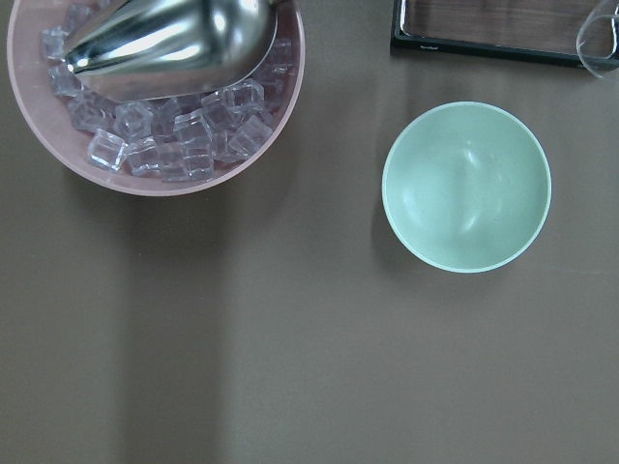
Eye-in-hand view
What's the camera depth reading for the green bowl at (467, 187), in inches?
about 15.8 inches
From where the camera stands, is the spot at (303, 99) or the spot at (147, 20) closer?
the spot at (147, 20)
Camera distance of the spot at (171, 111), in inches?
about 13.4 inches
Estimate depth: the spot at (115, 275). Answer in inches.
about 15.5 inches
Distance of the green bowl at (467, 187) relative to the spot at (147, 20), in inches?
about 11.4 inches
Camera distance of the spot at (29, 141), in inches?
about 15.4 inches
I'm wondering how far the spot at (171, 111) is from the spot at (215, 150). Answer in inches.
about 1.7 inches
